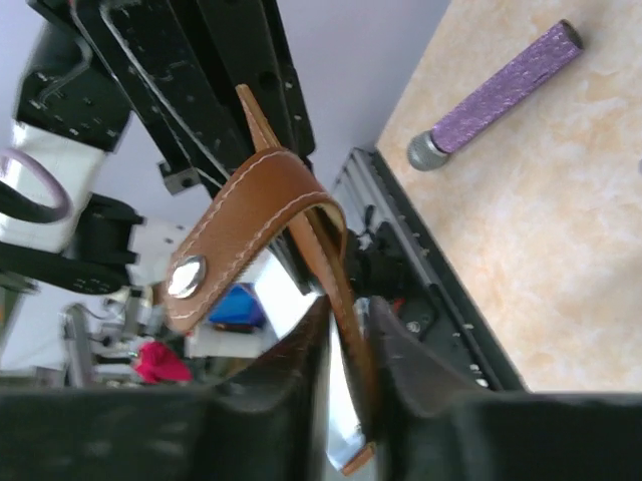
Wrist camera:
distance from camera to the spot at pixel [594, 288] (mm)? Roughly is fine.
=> 346mm
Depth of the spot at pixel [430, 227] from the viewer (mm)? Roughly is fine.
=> 567mm
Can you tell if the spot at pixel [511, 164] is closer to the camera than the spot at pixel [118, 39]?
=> No
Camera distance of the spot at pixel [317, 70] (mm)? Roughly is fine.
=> 713mm
